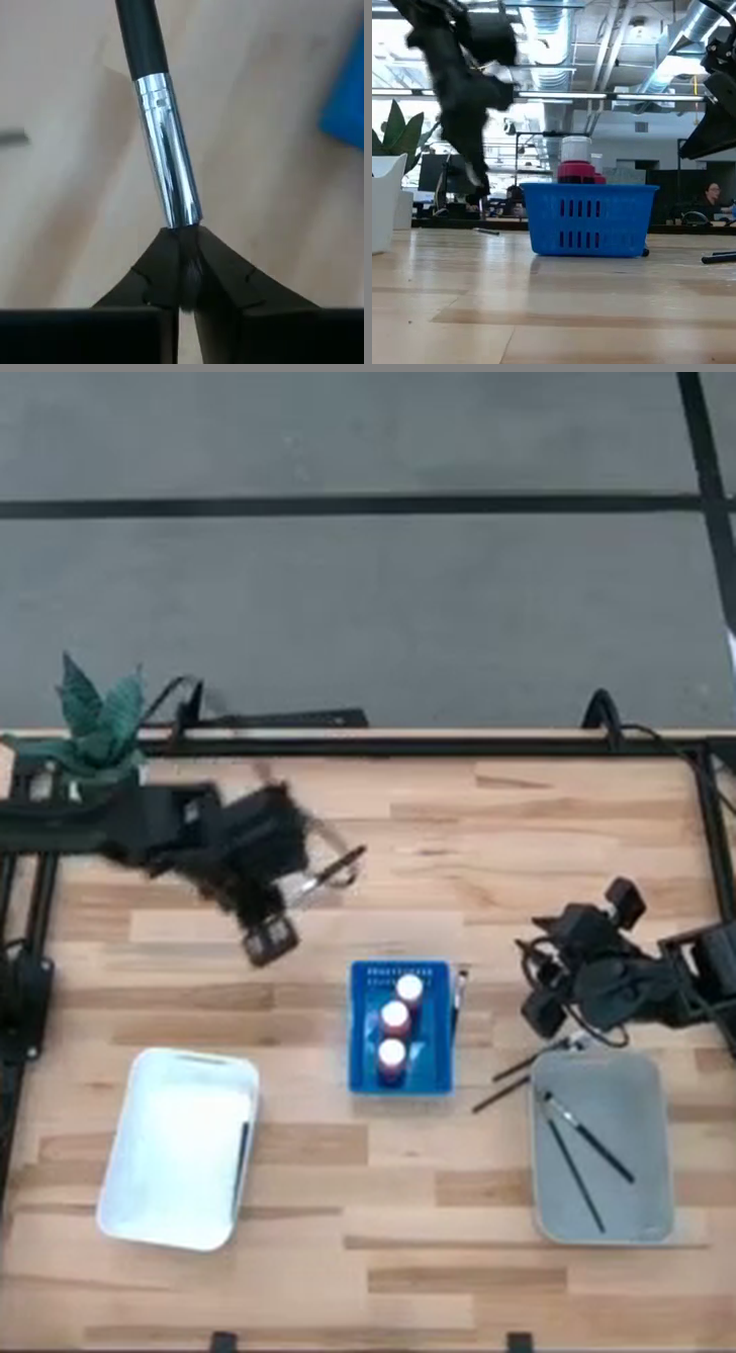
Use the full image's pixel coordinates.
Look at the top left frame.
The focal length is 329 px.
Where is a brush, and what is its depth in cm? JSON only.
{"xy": [159, 152], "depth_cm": 9.5}
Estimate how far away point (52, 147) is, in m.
0.192
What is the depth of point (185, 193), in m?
0.095
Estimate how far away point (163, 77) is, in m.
0.094
